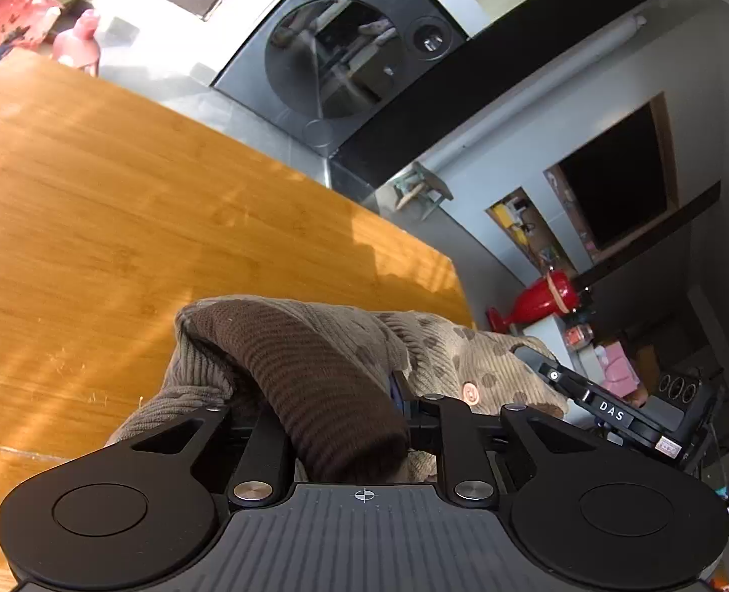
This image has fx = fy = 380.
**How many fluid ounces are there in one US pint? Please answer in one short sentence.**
There are 16 US fluid ounces in one US pint.

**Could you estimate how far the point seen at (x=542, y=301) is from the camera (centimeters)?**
about 188 centimetres

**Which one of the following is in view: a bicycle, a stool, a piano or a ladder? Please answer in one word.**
Stool

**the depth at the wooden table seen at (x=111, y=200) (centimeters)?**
about 18 centimetres

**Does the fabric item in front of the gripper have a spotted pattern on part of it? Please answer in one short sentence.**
Yes, part of the fabric has a spotted pattern.

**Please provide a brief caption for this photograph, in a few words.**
Gripper over fabric on wooden tabletop

